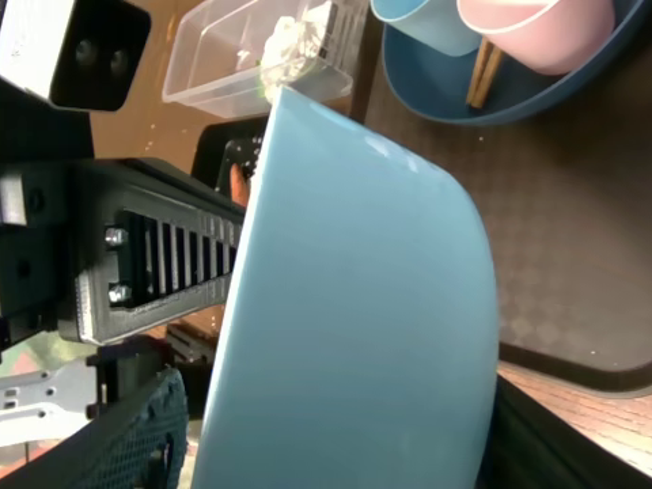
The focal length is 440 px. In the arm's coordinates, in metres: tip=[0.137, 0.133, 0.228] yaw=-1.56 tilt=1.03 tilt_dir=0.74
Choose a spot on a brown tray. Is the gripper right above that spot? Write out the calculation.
Brown tray: at (598, 181)
Going straight down, the gripper lands at: (624, 381)
Gap right in the image ≈ 0.003 m
Gap up in the image ≈ 0.121 m
Image right, in the arm's axes = (cos(yaw), sin(yaw)) = (cos(-1.56), sin(-1.56)) = (0.011, -1.000)
Image up, in the arm's axes = (-sin(yaw), cos(yaw)) = (1.000, 0.011)
Move = gap right × image right + gap up × image up = 0.003 × (0.011, -1.000) + 0.121 × (1.000, 0.011) = (0.121, -0.002) m
Target = tip + move = (0.137, 0.133) + (0.121, -0.002) = (0.258, 0.131) m
Distance to move = √(0.121² + (-0.002)²) = 0.121 m
Lined up (within 0.02 m)? 0.121 ≥ 0.02, so no
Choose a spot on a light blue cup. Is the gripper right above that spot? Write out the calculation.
Light blue cup: at (417, 22)
Going straight down, the gripper lands at: (624, 381)
Gap right in the image ≈ -0.072 m
Gap up in the image ≈ 0.247 m
Image right, in the arm's axes = (cos(yaw), sin(yaw)) = (cos(-1.56), sin(-1.56)) = (0.011, -1.000)
Image up, in the arm's axes = (-sin(yaw), cos(yaw)) = (1.000, 0.011)
Move = gap right × image right + gap up × image up = -0.072 × (0.011, -1.000) + 0.247 × (1.000, 0.011) = (0.246, 0.075) m
Target = tip + move = (0.137, 0.133) + (0.246, 0.075) = (0.383, 0.208) m
Distance to move = √(0.246² + 0.075²) = 0.257 m
Lined up (within 0.02 m)? 0.257 ≥ 0.02, so no
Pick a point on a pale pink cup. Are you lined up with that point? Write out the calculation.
Pale pink cup: at (550, 33)
Going straight down, the gripper lands at: (624, 381)
Gap right in the image ≈ 0.007 m (measured in the arm's xy plane; from this camera angle, the point appears left of the landing spot)
Gap up in the image ≈ 0.194 m
Image right, in the arm's axes = (cos(yaw), sin(yaw)) = (cos(-1.56), sin(-1.56)) = (0.011, -1.000)
Image up, in the arm's axes = (-sin(yaw), cos(yaw)) = (1.000, 0.011)
Move = gap right × image right + gap up × image up = 0.007 × (0.011, -1.000) + 0.194 × (1.000, 0.011) = (0.194, -0.005) m
Target = tip + move = (0.137, 0.133) + (0.194, -0.005) = (0.331, 0.128) m
Distance to move = √(0.194² + (-0.005)²) = 0.194 m
Lined up (within 0.02 m)? 0.194 ≥ 0.02, so no
